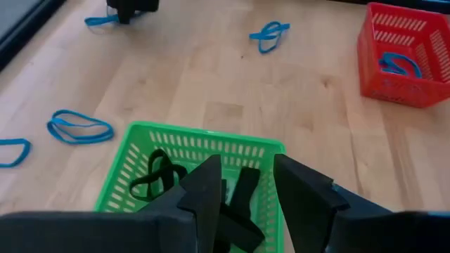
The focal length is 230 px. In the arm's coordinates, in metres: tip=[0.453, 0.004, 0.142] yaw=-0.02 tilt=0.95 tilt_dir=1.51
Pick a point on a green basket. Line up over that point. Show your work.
Green basket: pixel (190, 144)
Going straight down, the gripper lands at: (232, 220)
Gap right in the image ≈ -0.042 m
Gap up in the image ≈ 0.071 m
Image right, in the arm's axes = (cos(yaw), sin(yaw)) = (cos(-0.02), sin(-0.02)) = (1.000, -0.020)
Image up, in the arm's axes = (-sin(yaw), cos(yaw)) = (0.020, 1.000)
Move = gap right × image right + gap up × image up = -0.042 × (1.000, -0.020) + 0.071 × (0.020, 1.000) = (-0.041, 0.072) m
Target = tip + move = (0.453, 0.004) + (-0.041, 0.072) = (0.412, 0.076) m
Length of the move = √((-0.041)² + 0.072²) = 0.083 m
Already lined up (within 0.02 m)? 0.083 ≥ 0.02, so no
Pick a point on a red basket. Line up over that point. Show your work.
Red basket: pixel (406, 31)
Going straight down, the gripper lands at: (232, 220)
Gap right in the image ≈ 0.279 m
Gap up in the image ≈ 0.281 m
Image right, in the arm's axes = (cos(yaw), sin(yaw)) = (cos(-0.02), sin(-0.02)) = (1.000, -0.020)
Image up, in the arm's axes = (-sin(yaw), cos(yaw)) = (0.020, 1.000)
Move = gap right × image right + gap up × image up = 0.279 × (1.000, -0.020) + 0.281 × (0.020, 1.000) = (0.285, 0.275) m
Target = tip + move = (0.453, 0.004) + (0.285, 0.275) = (0.738, 0.279) m
Length of the move = √(0.285² + 0.275²) = 0.396 m
Already lined up (within 0.02 m)? 0.396 ≥ 0.02, so no
